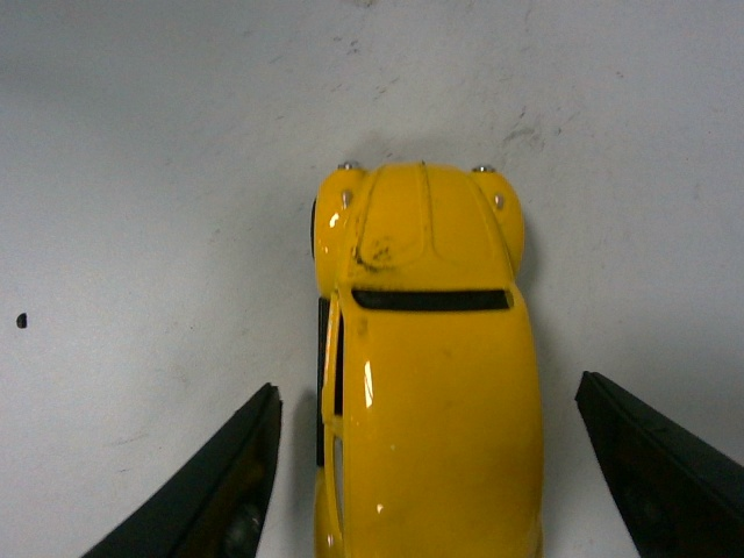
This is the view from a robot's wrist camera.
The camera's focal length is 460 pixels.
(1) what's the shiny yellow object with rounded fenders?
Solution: a toy car
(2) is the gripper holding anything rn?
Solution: no, the jaws are open
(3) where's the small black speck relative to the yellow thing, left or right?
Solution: to its left
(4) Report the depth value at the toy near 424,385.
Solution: Along the camera's viewing axis, the toy near 424,385 is 83 mm out.
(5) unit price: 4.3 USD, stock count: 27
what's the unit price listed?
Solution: The unit price is 4.3 USD.
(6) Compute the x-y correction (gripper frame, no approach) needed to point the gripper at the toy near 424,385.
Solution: Getting the TCP in line with the toy near 424,385 takes 2 mm right and 12 mm up.
